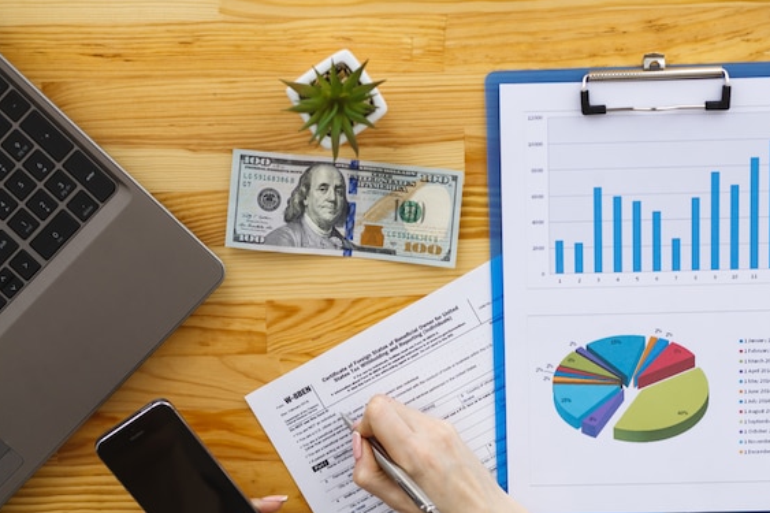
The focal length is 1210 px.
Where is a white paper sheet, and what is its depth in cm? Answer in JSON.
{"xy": [673, 282], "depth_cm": 82.5}
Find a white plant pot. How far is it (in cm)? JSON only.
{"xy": [364, 80], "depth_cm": 80.6}
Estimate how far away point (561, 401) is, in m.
0.832
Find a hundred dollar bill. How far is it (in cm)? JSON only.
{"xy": [345, 207], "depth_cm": 82.3}
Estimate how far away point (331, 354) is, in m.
0.832
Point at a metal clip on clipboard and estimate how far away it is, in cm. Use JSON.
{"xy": [657, 74], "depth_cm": 81.0}
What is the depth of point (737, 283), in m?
0.825
